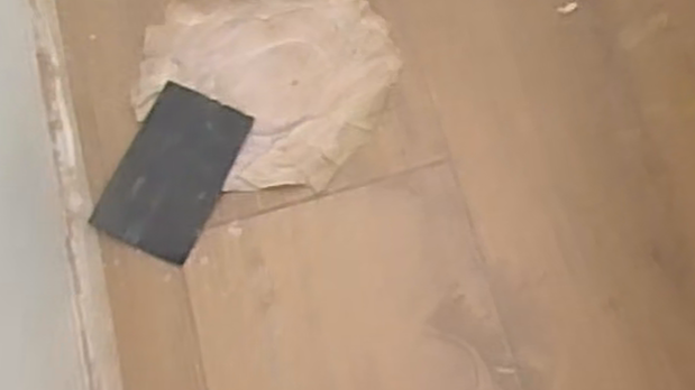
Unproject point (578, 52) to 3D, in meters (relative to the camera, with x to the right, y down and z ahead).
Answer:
(0.177, -0.110, 0.624)

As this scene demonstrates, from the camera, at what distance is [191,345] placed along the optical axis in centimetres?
58.4

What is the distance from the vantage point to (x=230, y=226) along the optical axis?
60.1 centimetres

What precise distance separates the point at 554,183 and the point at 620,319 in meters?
0.104

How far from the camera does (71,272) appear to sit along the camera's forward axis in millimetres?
599

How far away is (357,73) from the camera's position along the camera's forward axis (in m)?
0.622

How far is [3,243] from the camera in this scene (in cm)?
49.7

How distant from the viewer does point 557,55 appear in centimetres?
62.3

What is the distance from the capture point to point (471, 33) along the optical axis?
0.631m

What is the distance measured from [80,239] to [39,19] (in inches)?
6.96

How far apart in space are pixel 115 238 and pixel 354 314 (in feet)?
0.571

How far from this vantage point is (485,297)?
58.7 centimetres

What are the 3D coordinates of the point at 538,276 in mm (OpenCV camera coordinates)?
(134, 55, 590)

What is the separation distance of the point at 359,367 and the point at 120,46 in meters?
0.292

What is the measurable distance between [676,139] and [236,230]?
32.7 centimetres

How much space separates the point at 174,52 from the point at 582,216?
1.052 ft

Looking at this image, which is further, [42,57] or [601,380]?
[42,57]

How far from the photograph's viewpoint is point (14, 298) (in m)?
0.498

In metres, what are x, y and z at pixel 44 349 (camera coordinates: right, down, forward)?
(-0.179, 0.089, 0.526)
